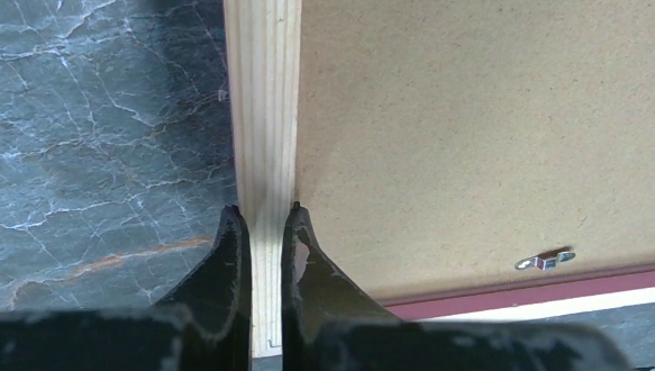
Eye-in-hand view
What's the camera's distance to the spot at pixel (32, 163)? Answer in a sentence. Its depth is about 13.1 centimetres.
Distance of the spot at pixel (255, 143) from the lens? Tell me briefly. Looks like 11.7 centimetres.
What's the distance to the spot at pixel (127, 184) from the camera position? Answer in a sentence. The camera is 14.5 centimetres from the spot at pixel (127, 184).
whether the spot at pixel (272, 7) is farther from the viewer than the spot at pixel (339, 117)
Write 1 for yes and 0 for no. 0
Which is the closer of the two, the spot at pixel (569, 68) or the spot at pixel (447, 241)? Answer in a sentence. The closer one is the spot at pixel (569, 68).
